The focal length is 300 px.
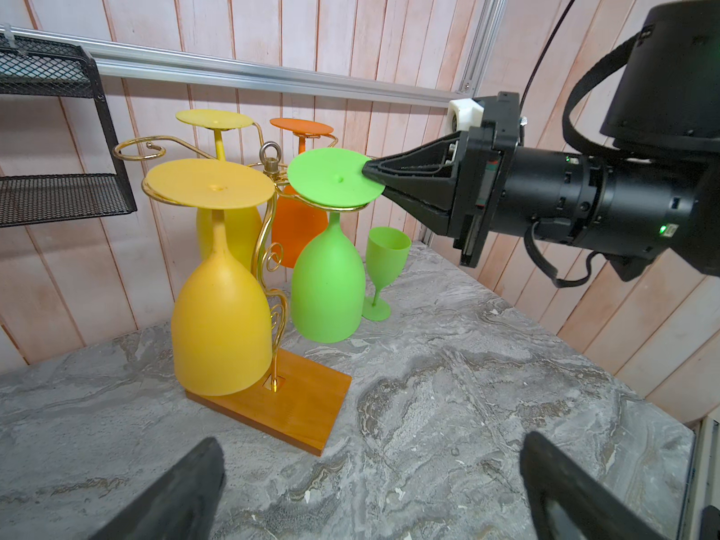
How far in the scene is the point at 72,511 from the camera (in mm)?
328

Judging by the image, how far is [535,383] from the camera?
55.0cm

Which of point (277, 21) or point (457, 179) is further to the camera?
point (277, 21)

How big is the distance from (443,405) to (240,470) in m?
0.31

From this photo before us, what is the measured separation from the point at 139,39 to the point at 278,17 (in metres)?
0.19

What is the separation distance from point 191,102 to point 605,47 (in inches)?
28.67

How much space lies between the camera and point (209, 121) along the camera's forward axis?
0.32 metres

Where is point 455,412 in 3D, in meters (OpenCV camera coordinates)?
(0.156, 0.217, 0.480)

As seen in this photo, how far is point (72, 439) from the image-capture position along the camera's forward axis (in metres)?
0.38

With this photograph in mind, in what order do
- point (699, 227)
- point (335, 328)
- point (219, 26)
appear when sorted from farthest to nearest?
point (219, 26), point (335, 328), point (699, 227)

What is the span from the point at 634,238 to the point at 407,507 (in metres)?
0.37

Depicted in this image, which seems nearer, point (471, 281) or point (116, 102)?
point (116, 102)

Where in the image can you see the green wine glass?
(329, 290)

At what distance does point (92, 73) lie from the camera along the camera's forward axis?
0.866ft

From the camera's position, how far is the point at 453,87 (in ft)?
2.42

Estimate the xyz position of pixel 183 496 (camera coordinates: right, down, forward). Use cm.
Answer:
(-4.3, 5.2, 7.5)

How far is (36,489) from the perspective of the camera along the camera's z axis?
33.8 centimetres

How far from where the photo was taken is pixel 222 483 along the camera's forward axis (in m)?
0.10
